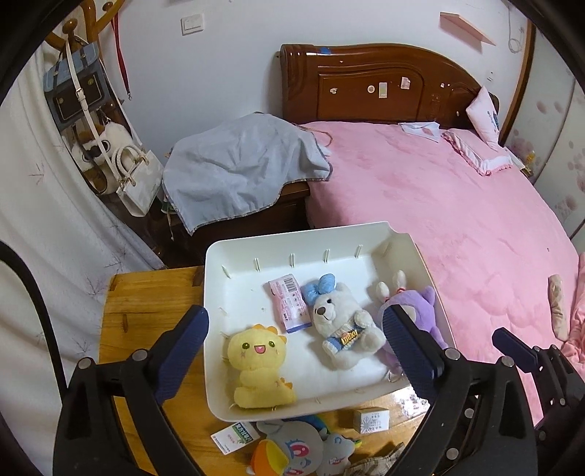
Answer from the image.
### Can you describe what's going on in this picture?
A two-fingered black gripper is held over a white bin with stuffed toys and a pink packet in it, with more toys and small boxes in front and a pink bed behind.

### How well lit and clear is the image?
It is evenly lit and mostly sharp, with a round fisheye view and dark corners.

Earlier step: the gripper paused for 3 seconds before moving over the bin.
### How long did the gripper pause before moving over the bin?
3 seconds

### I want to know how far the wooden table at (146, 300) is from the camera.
Somewhere near 345 millimetres.

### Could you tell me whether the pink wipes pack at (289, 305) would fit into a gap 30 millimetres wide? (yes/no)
No.

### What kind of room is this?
A bedroom

